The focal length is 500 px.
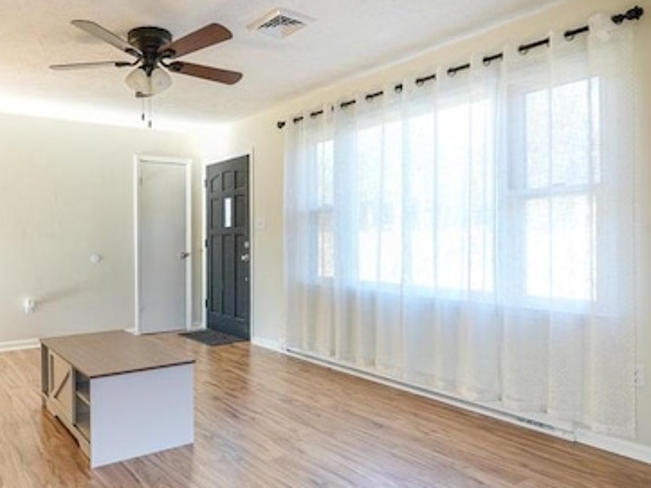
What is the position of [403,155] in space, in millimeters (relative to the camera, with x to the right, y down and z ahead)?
(525, -644, 3837)

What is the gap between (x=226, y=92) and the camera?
4476mm

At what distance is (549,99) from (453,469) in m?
2.10

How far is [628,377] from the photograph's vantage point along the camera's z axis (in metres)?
2.93

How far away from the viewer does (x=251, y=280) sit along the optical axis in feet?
17.8

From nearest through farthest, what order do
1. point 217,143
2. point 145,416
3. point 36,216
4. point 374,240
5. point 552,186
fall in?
point 145,416 < point 552,186 < point 374,240 < point 36,216 < point 217,143

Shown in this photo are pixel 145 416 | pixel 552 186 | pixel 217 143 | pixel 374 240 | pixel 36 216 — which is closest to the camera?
pixel 145 416

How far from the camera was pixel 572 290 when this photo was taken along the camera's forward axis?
121 inches

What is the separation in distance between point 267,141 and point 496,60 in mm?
2494

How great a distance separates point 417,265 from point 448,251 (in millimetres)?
267

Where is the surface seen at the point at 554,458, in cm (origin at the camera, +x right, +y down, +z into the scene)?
(116, 113, 290)

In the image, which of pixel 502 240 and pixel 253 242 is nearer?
pixel 502 240

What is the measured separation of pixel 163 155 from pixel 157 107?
44.9 inches

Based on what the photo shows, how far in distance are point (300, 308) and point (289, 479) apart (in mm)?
2439

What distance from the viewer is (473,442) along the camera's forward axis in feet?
10.0

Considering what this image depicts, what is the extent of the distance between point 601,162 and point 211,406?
2.73m

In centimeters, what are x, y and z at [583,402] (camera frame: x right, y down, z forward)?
(138, 88, 308)

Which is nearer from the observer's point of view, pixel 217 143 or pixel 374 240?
pixel 374 240

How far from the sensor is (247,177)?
216 inches

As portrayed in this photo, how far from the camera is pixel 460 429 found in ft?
10.7

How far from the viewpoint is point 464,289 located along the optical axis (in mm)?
3546

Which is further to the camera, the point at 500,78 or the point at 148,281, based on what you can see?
the point at 148,281

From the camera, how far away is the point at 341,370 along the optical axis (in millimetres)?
4458
